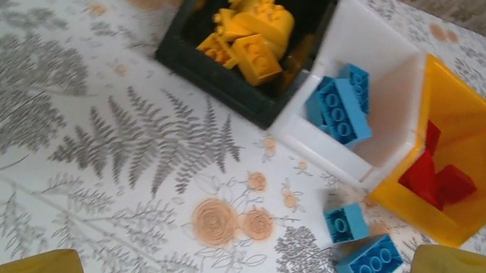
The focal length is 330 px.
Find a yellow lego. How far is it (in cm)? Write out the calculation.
Location: (259, 65)
Opposite edges: (239, 67), (270, 51)
Span in the image = √((270 - 239)² + (67 - 51)²) = 35 px
Physical span ≈ 3.8 cm
Distance = focal length × physical span / span in the image = 330 × 3.8 / 35 = 35.8 cm
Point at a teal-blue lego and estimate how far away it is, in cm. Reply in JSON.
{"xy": [363, 270], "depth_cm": 30.7}
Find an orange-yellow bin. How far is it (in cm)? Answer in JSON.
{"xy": [467, 119], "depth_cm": 41.0}
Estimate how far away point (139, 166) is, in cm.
27.3
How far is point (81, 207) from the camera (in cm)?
24.4
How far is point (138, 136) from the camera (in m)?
0.283
